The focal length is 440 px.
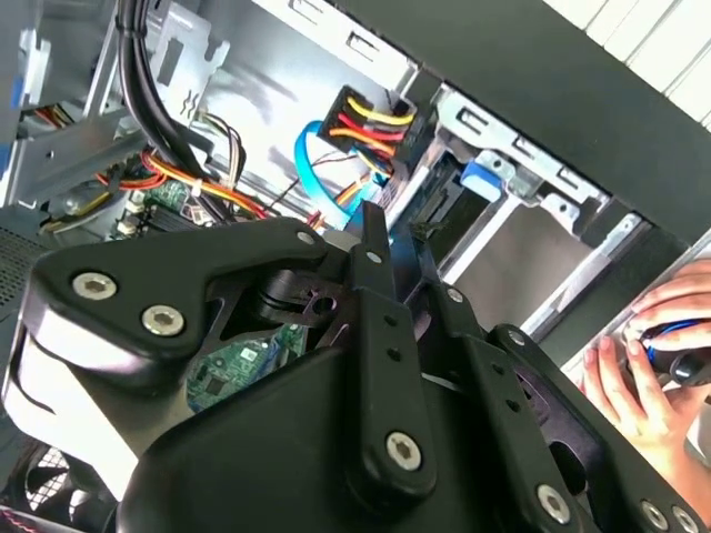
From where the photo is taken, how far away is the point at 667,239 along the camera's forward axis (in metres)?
0.173

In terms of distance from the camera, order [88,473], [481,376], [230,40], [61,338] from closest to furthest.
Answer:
[61,338]
[481,376]
[230,40]
[88,473]

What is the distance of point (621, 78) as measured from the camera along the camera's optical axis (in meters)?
0.148

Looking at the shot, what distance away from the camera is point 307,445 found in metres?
0.065

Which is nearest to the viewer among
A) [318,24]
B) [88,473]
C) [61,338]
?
[61,338]

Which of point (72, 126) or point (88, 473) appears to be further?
point (88, 473)

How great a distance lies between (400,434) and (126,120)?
274 mm

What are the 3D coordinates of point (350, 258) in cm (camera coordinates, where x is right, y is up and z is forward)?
(-0.1, 0.2, 11.8)

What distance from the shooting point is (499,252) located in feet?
0.994

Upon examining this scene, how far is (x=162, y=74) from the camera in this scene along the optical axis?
256 mm

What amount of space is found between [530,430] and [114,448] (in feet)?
0.224

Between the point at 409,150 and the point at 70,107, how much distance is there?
0.266 meters

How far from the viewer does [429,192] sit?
0.633 feet

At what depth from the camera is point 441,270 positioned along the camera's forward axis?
0.679 feet

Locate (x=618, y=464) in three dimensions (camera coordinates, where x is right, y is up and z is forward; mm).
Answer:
(52, -39, 85)

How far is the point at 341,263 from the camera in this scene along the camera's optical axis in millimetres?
121

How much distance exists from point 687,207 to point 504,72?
0.090 meters

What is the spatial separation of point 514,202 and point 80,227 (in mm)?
343

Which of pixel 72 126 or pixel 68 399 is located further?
pixel 72 126

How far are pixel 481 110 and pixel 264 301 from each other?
106mm

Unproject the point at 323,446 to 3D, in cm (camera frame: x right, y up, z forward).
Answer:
(-0.5, -2.8, 6.6)

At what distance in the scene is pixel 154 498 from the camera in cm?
5.1
